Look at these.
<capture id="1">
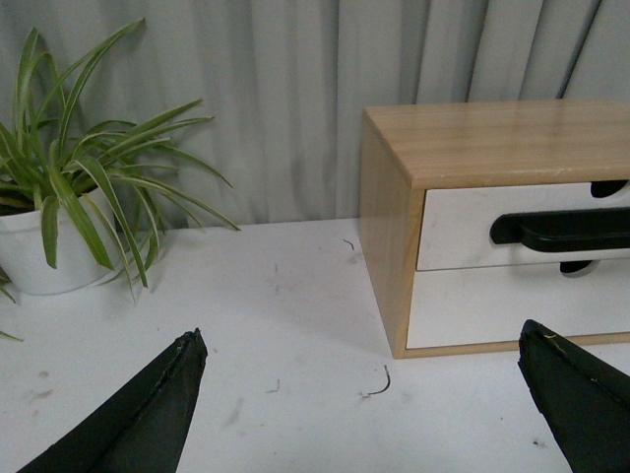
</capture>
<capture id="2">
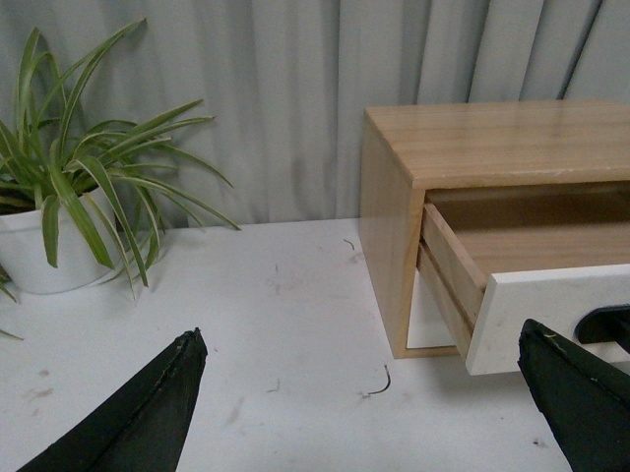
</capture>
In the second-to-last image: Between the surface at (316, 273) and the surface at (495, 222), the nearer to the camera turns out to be the surface at (495, 222).
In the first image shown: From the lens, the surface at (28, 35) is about fifty-one centimetres away.
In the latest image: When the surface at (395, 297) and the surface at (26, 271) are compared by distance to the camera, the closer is the surface at (395, 297).
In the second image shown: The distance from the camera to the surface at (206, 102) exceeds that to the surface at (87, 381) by sixteen centimetres.
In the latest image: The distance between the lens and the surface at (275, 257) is fifty-nine centimetres.
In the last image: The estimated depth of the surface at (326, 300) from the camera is fifty-one centimetres.
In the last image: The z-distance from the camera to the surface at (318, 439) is thirty-four centimetres.
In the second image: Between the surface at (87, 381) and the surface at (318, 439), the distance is twenty-five centimetres.
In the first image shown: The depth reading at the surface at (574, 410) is eight centimetres.
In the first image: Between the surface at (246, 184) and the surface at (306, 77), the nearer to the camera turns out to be the surface at (306, 77).
